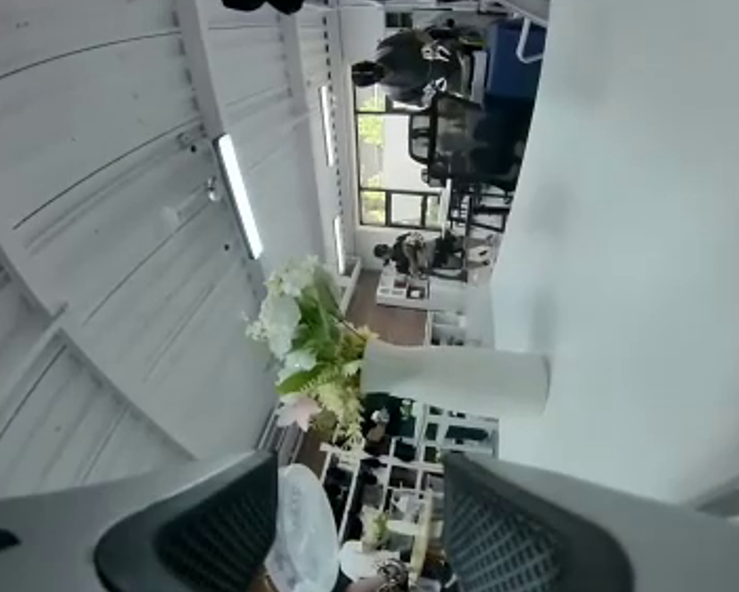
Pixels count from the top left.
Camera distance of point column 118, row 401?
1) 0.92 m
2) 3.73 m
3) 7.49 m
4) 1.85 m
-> 4) 1.85 m
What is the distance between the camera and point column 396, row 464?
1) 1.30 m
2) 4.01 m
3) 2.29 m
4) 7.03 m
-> 2) 4.01 m
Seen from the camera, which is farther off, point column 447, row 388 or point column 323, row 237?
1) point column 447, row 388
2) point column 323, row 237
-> 2) point column 323, row 237
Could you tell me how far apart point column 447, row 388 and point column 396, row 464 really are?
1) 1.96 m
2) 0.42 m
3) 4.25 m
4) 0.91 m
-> 3) 4.25 m
